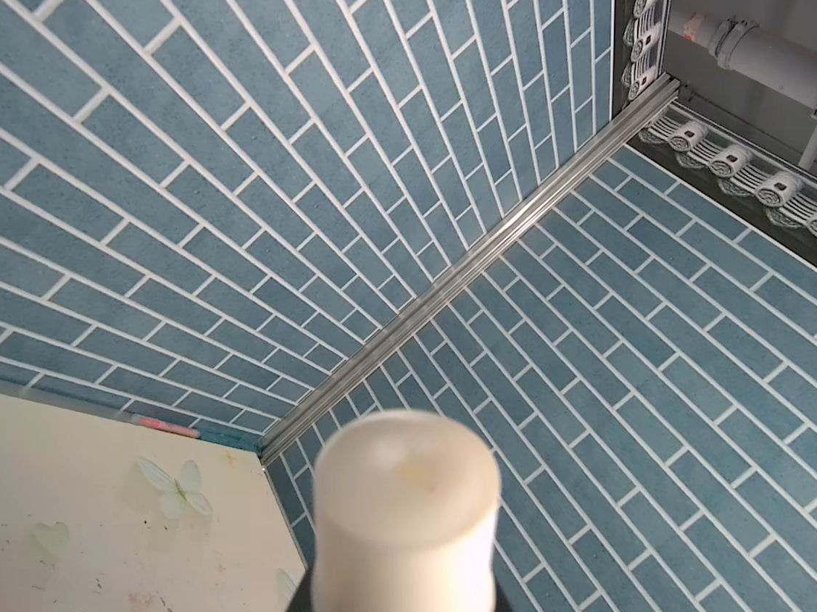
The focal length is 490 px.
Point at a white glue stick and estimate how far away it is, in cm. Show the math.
Position in the image: (405, 469)
Edges: (317, 550), (491, 556)
Size in pixels = √((491 − 317)² + (556 − 550)²) = 174 px
Real size ≈ 2.1 cm
Depth = focal length × real size / size in pixels = 490 × 2.1 / 174 = 5.9 cm
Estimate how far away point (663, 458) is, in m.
0.663
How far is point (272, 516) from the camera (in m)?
0.760
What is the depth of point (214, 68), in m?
0.444
